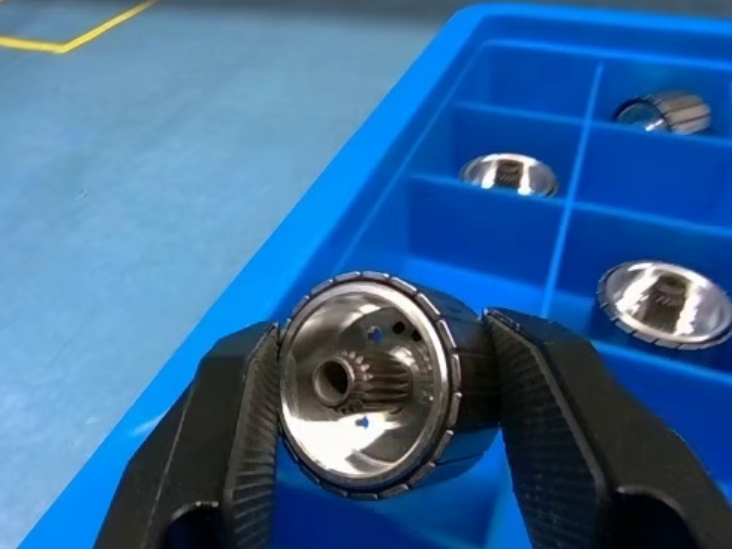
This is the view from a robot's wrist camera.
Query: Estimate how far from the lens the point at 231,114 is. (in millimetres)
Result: around 350 mm
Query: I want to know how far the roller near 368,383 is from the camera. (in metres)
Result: around 0.097 m
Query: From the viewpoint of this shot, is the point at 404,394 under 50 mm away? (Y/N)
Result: N
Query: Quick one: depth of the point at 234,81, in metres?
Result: around 0.386 m
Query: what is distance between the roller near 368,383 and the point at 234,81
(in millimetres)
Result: around 336 mm
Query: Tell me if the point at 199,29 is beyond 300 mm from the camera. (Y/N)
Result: Y
